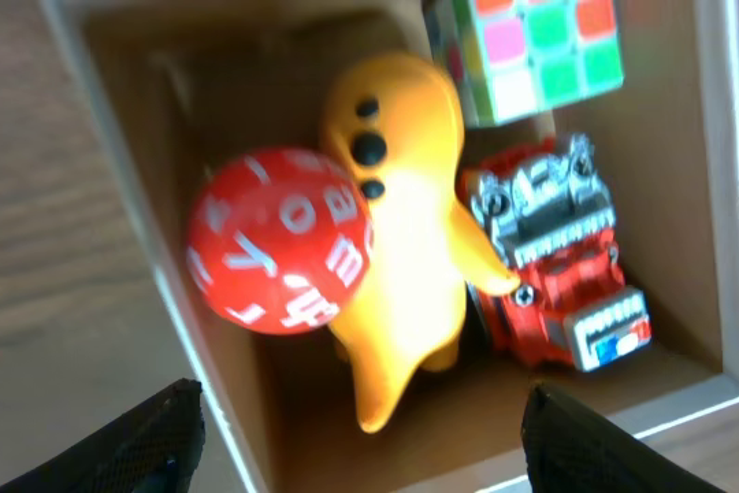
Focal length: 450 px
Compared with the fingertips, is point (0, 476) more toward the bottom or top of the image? bottom
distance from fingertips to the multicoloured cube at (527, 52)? 14.3 centimeters
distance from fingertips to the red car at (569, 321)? 10.9 centimeters
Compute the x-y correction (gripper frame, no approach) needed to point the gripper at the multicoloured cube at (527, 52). right: 6.5 centimeters and up: 6.5 centimeters
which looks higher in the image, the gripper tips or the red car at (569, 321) the red car at (569, 321)
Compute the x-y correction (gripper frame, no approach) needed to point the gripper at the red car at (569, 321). right: 8.1 centimeters and down: 2.7 centimeters
